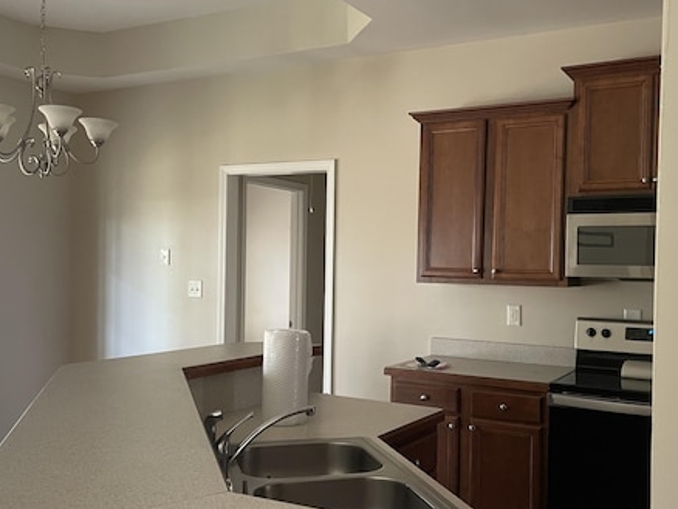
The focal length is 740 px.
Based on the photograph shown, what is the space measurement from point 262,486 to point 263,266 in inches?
179

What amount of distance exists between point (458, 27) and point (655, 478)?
3420 mm

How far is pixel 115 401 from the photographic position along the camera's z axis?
2.21 m

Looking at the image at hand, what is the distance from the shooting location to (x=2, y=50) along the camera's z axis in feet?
16.1

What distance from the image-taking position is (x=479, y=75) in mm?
4150

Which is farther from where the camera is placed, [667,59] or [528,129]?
[528,129]

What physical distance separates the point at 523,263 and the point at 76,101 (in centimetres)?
376

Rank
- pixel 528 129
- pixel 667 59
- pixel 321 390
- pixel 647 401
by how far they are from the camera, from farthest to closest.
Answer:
pixel 321 390, pixel 528 129, pixel 647 401, pixel 667 59

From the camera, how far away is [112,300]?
5.60 metres

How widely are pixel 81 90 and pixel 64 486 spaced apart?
4.72m

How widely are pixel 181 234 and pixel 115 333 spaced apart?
967 mm

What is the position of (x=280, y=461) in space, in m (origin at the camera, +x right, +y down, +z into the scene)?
(-0.18, 0.65, 2.30)

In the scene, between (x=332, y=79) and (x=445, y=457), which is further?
(x=332, y=79)

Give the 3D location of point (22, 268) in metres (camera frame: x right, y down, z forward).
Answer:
(-2.26, 0.10, 5.38)

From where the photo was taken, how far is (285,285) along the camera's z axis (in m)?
6.25

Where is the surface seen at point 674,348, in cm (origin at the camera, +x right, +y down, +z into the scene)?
(38, 11, 82)

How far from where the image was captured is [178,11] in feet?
15.5

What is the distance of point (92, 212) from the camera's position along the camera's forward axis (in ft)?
18.7

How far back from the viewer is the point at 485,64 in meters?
4.14

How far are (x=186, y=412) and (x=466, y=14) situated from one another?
8.39 ft

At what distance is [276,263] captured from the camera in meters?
6.34

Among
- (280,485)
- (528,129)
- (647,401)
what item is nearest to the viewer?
(280,485)

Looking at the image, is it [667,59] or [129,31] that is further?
[129,31]
